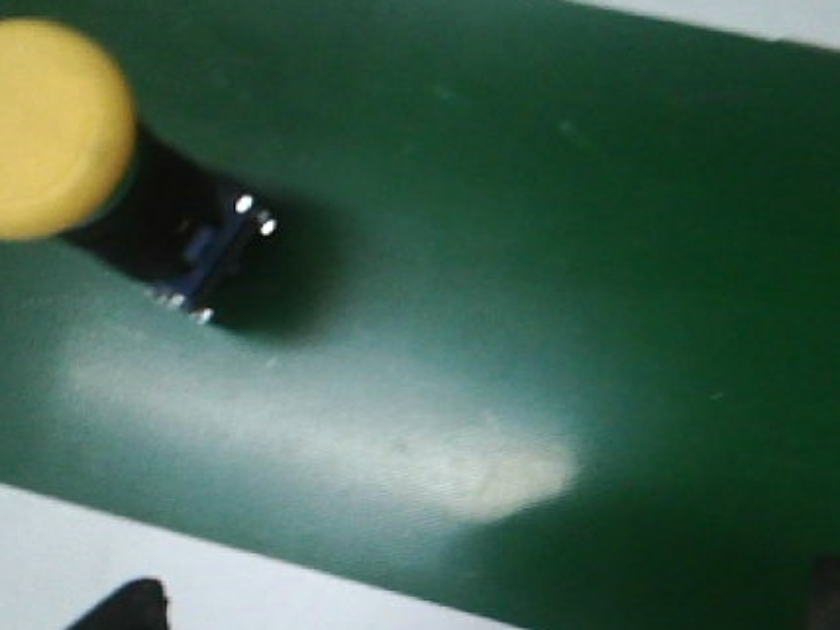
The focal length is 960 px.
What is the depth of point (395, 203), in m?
0.226
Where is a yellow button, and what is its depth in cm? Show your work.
Position in the image: (22, 116)
Opposite edges: (20, 20), (20, 238)
Span in the image = 238 − 20 = 218 px
Real span ≈ 3.3 cm
Distance = focal length × real span ÷ span in the image = 960 × 3.3 ÷ 218 = 14.5 cm
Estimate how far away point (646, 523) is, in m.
0.213
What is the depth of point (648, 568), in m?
0.211
